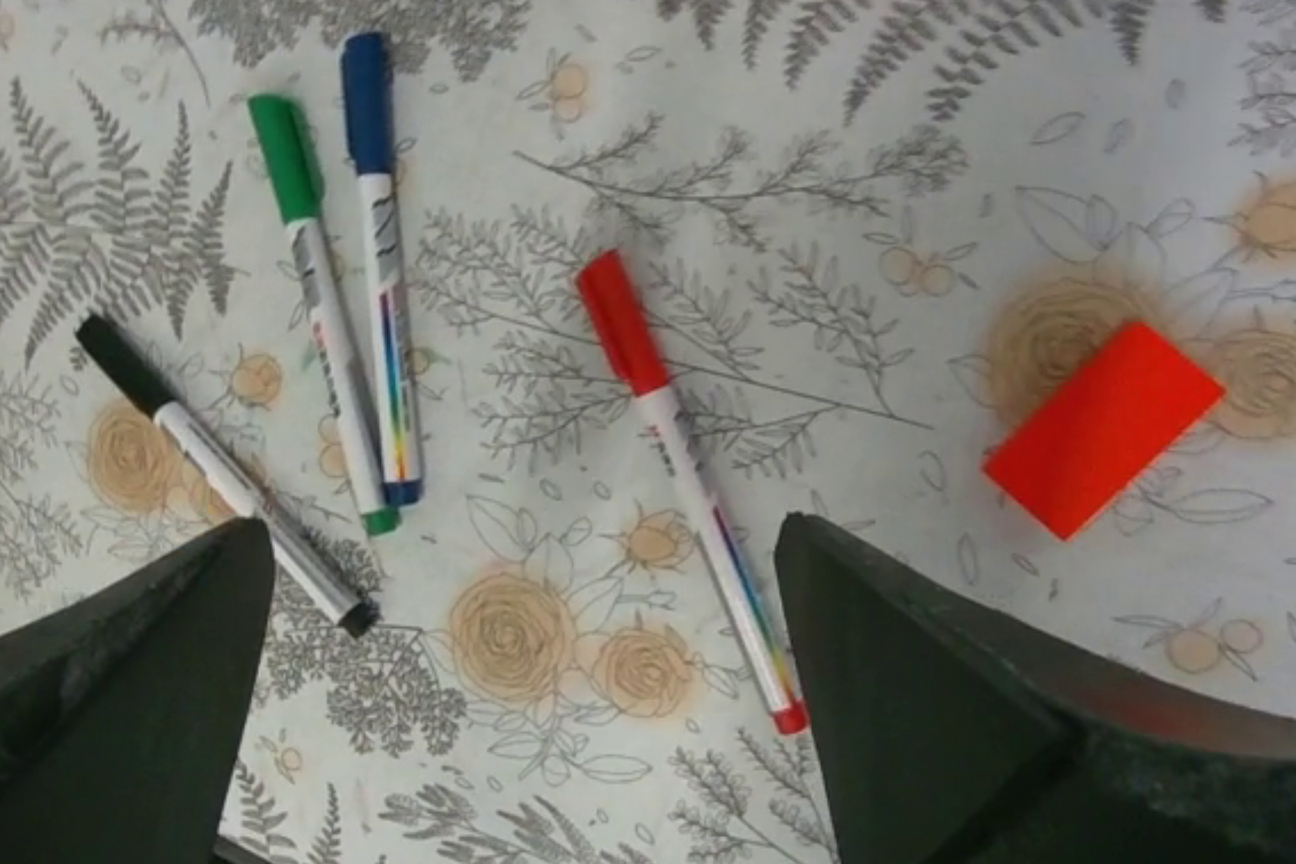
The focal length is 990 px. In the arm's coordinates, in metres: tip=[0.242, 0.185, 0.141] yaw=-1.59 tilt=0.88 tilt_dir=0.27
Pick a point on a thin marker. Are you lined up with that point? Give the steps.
Thin marker: pixel (366, 74)
Where the gripper would land if it went straight down: (680, 465)
Offset right in the image ≈ -0.093 m
Offset up in the image ≈ 0.114 m
Image right, in the arm's axes = (cos(yaw), sin(yaw)) = (cos(-1.59), sin(-1.59)) = (-0.019, -1.000)
Image up, in the arm's axes = (-sin(yaw), cos(yaw)) = (1.000, -0.019)
Move = offset right * image right + offset up * image up = -0.093 * (-0.019, -1.000) + 0.114 * (1.000, -0.019) = (0.116, 0.091) m
Target = tip + move = (0.242, 0.185) + (0.116, 0.091) = (0.358, 0.276) m
Length of the move = sqrt(0.116^2 + 0.091^2) = 0.147 m
Lined up (within 0.02 m)? 0.147 >= 0.02, so no
